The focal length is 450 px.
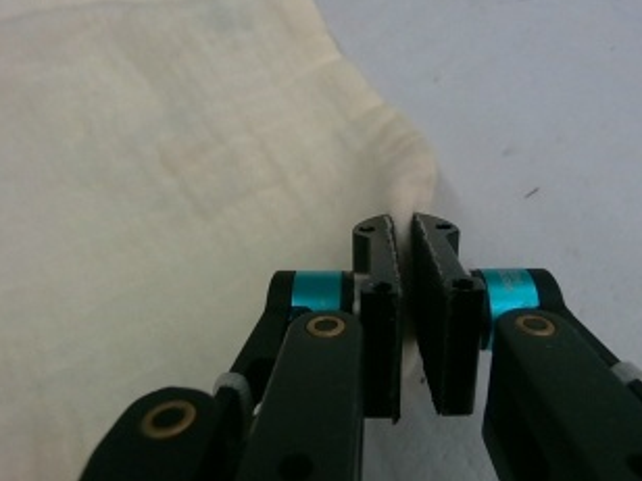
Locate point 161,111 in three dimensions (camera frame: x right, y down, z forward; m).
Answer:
(-0.051, -0.042, 0.150)

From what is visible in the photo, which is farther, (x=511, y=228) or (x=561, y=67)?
(x=561, y=67)

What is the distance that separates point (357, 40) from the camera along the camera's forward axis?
15.4cm

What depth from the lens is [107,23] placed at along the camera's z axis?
0.570 feet

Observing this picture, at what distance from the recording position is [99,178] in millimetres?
141

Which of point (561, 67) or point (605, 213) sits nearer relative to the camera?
point (605, 213)

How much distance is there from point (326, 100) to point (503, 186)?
0.057 m

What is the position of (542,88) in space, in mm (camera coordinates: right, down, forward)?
(69, -47, 135)

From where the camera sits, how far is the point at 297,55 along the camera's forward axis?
0.150m

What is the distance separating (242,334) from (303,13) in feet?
0.385

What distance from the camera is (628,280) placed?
10.6 centimetres

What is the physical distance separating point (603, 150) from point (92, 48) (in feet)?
0.572

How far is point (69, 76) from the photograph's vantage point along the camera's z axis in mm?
164

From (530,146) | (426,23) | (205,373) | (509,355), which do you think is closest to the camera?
(509,355)

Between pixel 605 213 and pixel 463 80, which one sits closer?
pixel 605 213

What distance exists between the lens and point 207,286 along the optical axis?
4.76 inches

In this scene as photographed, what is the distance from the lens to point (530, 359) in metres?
0.060

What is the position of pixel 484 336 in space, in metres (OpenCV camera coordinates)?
(0.028, 0.017, 0.076)

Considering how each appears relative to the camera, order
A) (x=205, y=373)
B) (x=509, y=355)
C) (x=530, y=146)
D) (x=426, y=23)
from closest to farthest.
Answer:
(x=509, y=355)
(x=205, y=373)
(x=530, y=146)
(x=426, y=23)

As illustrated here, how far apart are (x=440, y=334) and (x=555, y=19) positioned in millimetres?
129

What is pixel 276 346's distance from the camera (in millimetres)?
75

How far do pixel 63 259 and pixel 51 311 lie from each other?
15mm

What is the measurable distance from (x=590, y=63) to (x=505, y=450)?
0.416ft
